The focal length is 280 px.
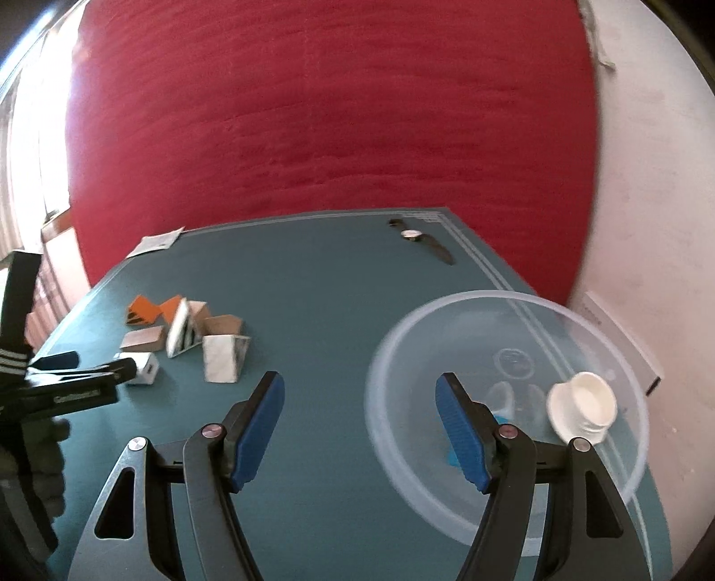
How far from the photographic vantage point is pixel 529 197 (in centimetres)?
56.6

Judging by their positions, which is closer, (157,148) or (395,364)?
(395,364)

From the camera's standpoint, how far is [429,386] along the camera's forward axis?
0.656 ft

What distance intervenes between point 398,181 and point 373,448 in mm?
545

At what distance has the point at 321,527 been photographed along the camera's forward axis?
0.386 feet

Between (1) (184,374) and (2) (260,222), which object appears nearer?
(1) (184,374)

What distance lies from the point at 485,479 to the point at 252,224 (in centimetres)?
59.8

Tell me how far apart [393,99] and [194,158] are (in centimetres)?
46.9

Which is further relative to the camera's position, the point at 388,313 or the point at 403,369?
the point at 388,313

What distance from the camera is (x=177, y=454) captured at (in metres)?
0.062

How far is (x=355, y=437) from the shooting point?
16.9cm

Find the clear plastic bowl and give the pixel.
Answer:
[388,358]

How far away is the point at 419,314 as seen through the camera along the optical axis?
0.722 ft

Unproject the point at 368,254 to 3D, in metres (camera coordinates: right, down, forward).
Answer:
(0.014, -0.072, 0.395)

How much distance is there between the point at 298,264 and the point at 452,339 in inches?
9.40

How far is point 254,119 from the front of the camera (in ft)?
1.548

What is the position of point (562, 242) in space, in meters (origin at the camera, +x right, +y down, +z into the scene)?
(0.595, -0.181, 0.629)

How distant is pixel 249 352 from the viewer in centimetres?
23.9
